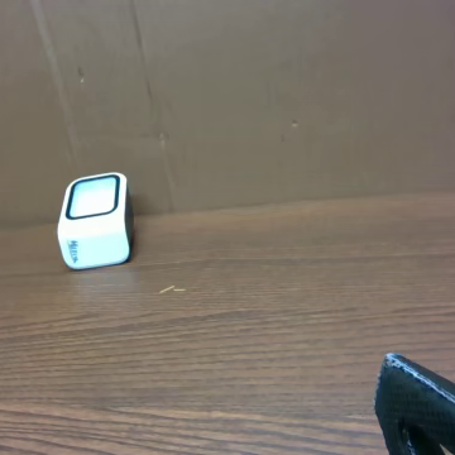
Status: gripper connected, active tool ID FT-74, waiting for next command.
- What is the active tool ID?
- FT-74
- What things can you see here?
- A small white boxy object with a dark-rimmed square on top, a wooden surface, a brown backdrop, a few tiny pale scraps, and part of a dark gripper at the edge.
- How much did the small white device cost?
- The photo doesn't show its price, so I can't tell.
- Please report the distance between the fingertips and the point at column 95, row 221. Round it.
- Estimated at 44 cm.
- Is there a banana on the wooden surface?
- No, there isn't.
